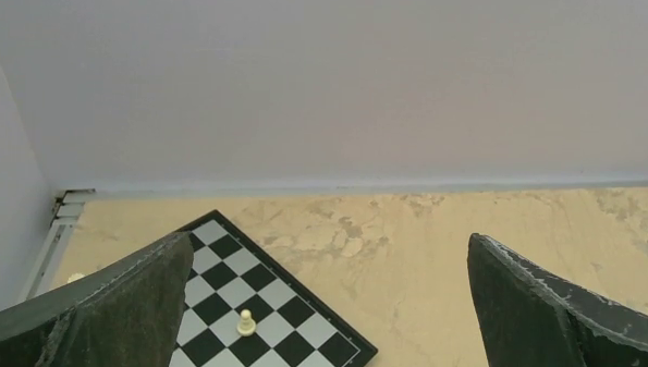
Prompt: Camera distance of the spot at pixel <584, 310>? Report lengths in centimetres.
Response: about 8.3 cm

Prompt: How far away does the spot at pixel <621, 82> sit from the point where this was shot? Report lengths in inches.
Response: about 28.7 in

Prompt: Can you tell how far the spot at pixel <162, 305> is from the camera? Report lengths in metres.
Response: about 0.128 m

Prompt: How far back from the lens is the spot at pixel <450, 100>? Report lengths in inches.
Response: about 28.5 in

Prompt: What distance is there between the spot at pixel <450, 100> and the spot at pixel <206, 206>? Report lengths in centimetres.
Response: about 41.5 cm

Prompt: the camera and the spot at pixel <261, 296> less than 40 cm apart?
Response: no

